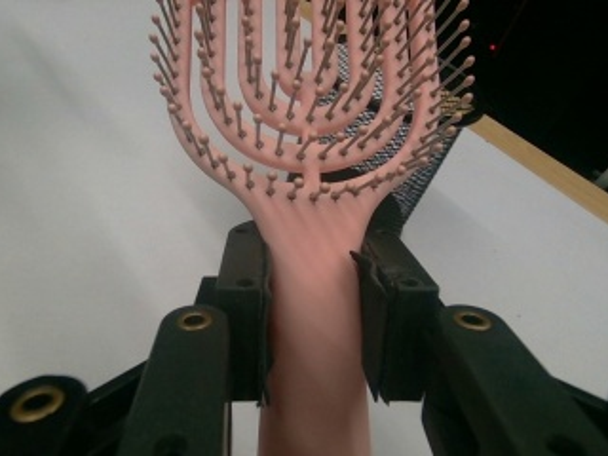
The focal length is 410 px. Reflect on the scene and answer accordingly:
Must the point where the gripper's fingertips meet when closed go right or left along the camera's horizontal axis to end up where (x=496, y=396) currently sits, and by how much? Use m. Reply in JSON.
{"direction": "right", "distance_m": 0.025}

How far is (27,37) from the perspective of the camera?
0.333 m

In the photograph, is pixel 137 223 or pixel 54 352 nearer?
pixel 54 352

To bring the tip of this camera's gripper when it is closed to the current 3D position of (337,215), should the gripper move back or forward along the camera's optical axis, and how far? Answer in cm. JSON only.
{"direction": "back", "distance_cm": 1.8}

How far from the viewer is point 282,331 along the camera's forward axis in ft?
0.295

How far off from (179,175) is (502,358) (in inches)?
9.29

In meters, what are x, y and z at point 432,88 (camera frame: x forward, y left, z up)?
(0.095, -0.029, 0.031)

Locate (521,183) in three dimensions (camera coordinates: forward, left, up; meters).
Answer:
(0.363, -0.183, 0.038)

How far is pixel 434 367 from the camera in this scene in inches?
2.96

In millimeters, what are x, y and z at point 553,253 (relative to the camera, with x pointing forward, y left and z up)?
(304, -175, -18)

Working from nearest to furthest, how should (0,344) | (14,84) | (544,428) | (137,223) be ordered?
1. (544,428)
2. (0,344)
3. (137,223)
4. (14,84)

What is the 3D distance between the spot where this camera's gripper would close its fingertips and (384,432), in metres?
0.113

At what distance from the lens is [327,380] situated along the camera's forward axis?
0.292 feet

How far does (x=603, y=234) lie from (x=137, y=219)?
1.130 ft

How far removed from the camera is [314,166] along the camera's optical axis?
0.094m

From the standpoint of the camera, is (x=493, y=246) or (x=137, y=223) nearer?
(x=137, y=223)

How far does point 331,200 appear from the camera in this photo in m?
0.095

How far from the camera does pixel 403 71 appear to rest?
0.093 metres

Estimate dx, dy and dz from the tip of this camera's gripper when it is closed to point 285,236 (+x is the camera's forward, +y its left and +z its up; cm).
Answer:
(-2.0, 0.4, 0.7)

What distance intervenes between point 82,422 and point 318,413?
0.163 feet

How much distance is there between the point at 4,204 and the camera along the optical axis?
0.702 feet

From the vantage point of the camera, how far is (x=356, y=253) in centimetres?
9.4

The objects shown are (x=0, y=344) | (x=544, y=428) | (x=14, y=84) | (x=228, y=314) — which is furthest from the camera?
(x=14, y=84)

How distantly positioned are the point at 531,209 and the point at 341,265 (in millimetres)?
299

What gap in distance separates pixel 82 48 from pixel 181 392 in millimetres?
384

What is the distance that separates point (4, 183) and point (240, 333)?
223 mm

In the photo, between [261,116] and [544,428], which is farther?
[261,116]
